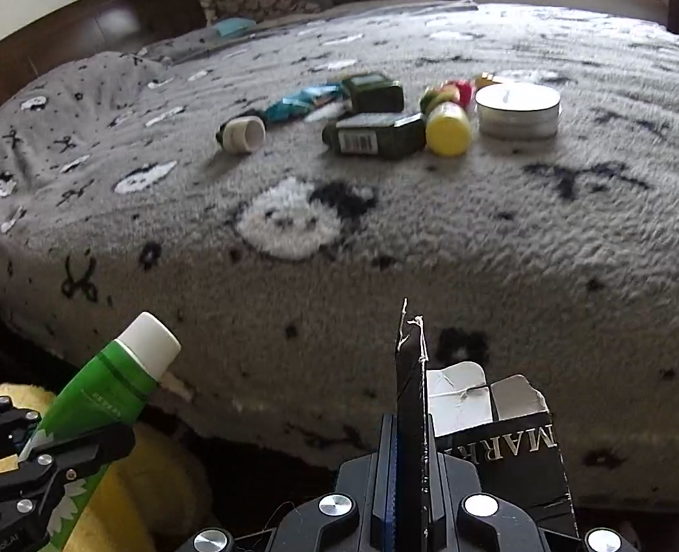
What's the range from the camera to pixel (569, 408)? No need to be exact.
Somewhere near 18 cm.
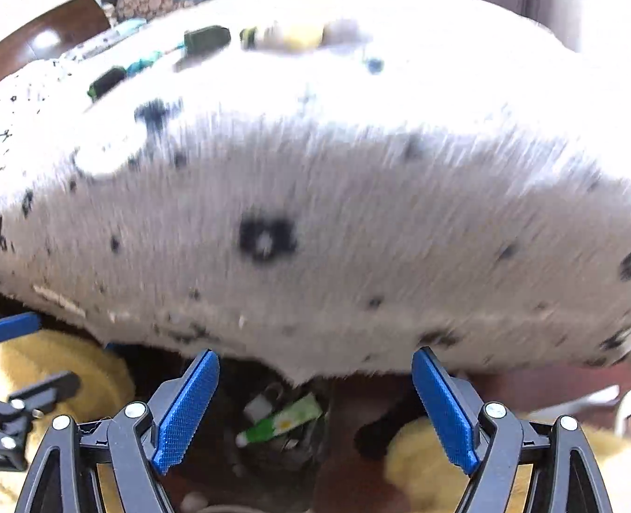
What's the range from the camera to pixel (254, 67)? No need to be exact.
Somewhere near 16 cm.
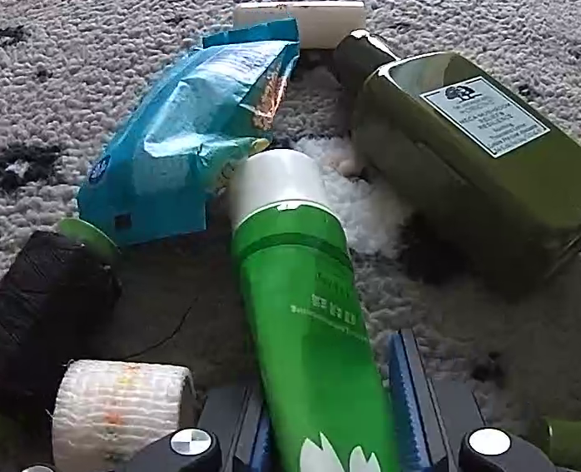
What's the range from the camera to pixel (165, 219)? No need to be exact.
Somewhere near 12 cm.
